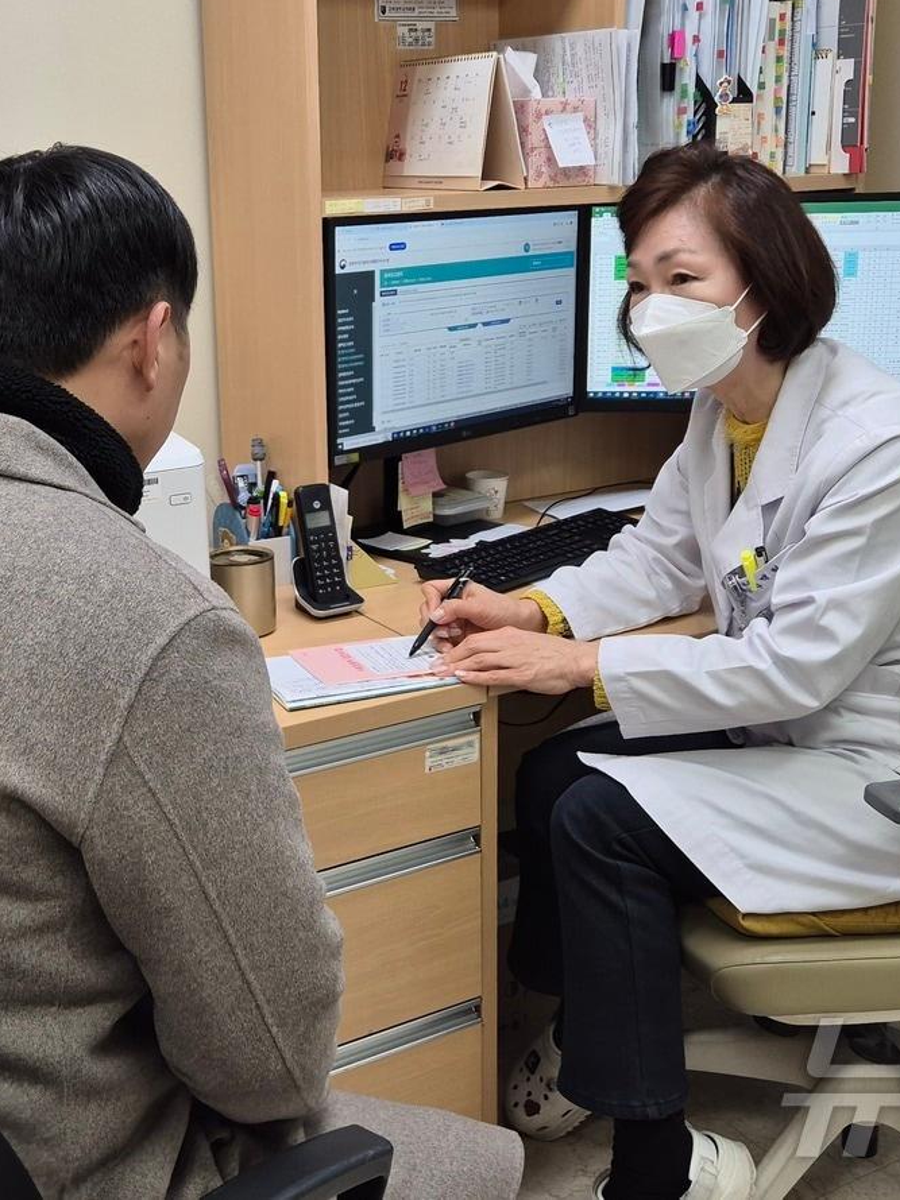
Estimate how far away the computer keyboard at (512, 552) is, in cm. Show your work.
Edges: (423, 579), (633, 520)
Real size ≈ 33.8 cm
Apparent size = √((633 - 423)² + (579 - 520)²) = 218 px
Focal length ≈ 1400 px
Distance from the camera = focal length · real size / apparent size = 1400 · 33.8 / 218 = 217.1 cm
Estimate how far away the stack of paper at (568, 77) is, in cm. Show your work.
Edges: (598, 28), (598, 182)
Real size ≈ 24.8 cm
Apparent size = 182 - 28 = 154 px
Distance from the camera = focal length · real size / apparent size = 1400 · 24.8 / 154 = 225.5 cm
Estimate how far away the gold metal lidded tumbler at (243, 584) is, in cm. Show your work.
Edges: (258, 542), (259, 637)
Real size ≈ 12.6 cm
Apparent size = √((259 - 258)² + (637 - 542)²) = 95 px
Distance from the camera = focal length · real size / apparent size = 1400 · 12.6 / 95 = 185.7 cm
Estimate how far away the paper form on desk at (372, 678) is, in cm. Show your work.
Edges: (270, 684), (439, 657)
Real size ≈ 21.0 cm
Apparent size = √((439 - 270)² + (684 - 657)²) = 171 px
Distance from the camera = focal length · real size / apparent size = 1400 · 21.0 / 171 = 171.9 cm
